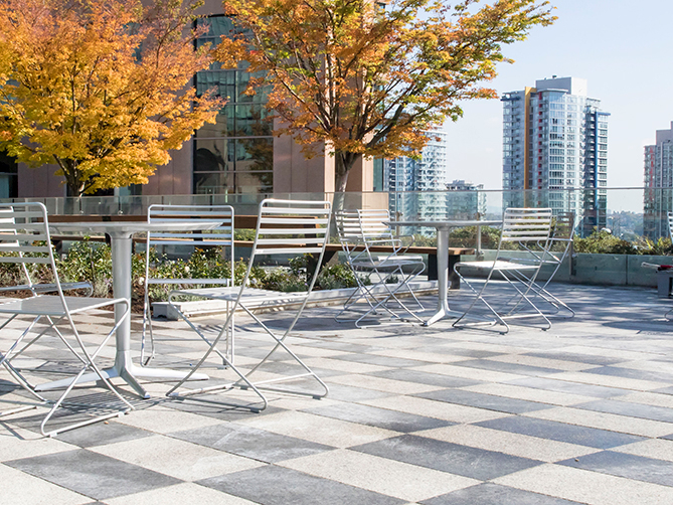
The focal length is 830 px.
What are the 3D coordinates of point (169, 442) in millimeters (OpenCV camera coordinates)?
(-749, 851, 3718)

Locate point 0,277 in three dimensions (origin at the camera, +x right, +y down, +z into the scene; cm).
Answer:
(-461, 34, 1136)

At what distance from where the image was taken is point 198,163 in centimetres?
3053

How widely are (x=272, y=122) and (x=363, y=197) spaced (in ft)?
46.3

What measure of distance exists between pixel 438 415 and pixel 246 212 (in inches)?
503

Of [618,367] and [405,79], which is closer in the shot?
[618,367]

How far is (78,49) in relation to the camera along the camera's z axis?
763 inches

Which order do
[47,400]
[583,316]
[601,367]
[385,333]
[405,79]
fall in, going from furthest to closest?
[405,79]
[583,316]
[385,333]
[601,367]
[47,400]

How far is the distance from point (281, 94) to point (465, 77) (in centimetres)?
394

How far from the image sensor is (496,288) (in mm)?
12775

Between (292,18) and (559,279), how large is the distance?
21.6 feet

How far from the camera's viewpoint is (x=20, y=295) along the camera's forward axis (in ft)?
33.9

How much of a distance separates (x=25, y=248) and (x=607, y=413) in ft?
10.2

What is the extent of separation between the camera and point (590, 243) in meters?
13.8

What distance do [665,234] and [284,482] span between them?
11.5 m

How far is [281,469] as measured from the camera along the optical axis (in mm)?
3291

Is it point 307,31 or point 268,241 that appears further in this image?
point 307,31

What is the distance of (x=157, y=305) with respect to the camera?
8296 millimetres

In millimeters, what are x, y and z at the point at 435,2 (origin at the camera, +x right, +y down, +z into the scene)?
(1914, -4851, 16079)

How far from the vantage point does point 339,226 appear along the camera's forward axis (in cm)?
911

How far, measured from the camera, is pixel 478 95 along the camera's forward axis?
1699 cm

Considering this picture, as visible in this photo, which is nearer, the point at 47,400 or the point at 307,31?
the point at 47,400

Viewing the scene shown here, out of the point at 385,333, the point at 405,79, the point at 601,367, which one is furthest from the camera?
the point at 405,79
